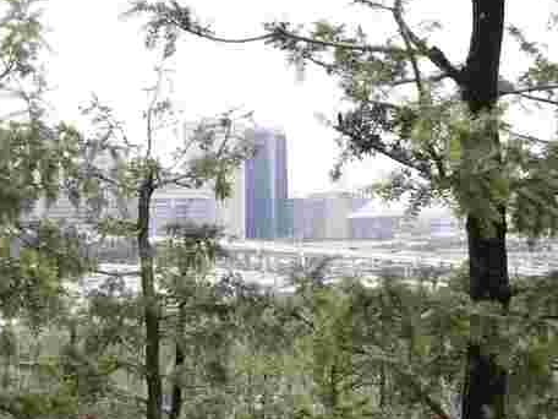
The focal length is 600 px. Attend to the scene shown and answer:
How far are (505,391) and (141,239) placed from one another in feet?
10.2

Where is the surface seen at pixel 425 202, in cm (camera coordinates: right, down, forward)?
(65, -3, 280)

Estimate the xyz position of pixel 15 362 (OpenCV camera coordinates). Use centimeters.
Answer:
(-210, 121, 467)

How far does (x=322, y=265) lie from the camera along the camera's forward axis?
4.46 metres

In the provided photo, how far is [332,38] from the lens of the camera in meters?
3.39

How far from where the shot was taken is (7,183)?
5098mm

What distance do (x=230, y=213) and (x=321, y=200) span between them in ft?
3.09

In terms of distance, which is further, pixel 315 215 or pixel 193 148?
pixel 315 215

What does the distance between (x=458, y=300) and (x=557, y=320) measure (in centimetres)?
40

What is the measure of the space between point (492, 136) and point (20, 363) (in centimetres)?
393

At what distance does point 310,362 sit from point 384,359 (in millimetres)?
3965

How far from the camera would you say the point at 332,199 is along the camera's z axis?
555 centimetres

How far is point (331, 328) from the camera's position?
4.92m

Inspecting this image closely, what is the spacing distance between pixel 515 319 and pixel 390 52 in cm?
139

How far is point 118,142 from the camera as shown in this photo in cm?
541

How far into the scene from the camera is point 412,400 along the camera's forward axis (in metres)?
3.78

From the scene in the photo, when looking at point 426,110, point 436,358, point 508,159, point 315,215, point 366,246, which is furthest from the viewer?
point 315,215

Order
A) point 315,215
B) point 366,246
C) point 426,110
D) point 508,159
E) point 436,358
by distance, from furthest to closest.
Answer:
point 315,215, point 366,246, point 436,358, point 508,159, point 426,110

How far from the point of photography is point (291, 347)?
5588 millimetres

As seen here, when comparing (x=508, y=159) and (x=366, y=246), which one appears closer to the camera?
(x=508, y=159)

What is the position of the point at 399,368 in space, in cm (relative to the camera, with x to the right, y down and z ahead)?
(61, 81, 322)

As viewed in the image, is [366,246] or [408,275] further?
[366,246]

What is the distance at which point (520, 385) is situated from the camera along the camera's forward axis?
3349 millimetres
